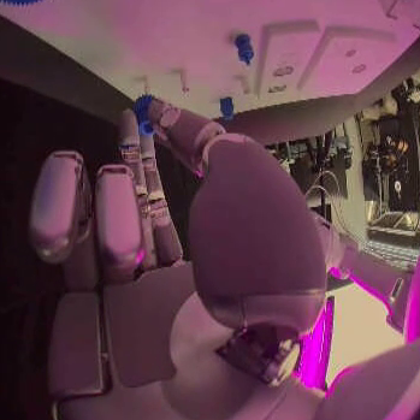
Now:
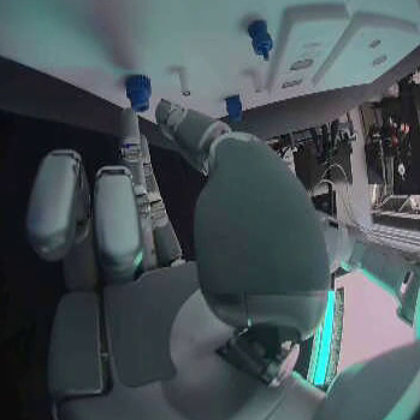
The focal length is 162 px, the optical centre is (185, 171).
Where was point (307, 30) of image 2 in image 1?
[283, 42]
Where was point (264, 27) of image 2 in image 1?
[247, 39]
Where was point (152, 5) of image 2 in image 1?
[161, 19]
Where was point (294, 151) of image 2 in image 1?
[290, 162]
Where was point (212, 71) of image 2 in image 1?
[206, 74]
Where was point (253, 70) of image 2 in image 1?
[241, 75]
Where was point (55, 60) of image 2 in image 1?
[82, 51]
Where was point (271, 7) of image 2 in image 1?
[251, 24]
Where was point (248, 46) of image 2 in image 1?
[235, 55]
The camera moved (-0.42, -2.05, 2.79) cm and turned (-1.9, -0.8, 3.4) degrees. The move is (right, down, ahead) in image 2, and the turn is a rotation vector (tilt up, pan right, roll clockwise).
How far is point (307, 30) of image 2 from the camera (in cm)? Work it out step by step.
Same point in image 1: (283, 42)
Lens distortion: too large to triangulate
Estimated depth: about 8.1 cm
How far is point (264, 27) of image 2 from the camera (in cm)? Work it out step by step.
Same point in image 1: (247, 39)
Lens distortion: too large to triangulate
Estimated depth: about 8.6 cm
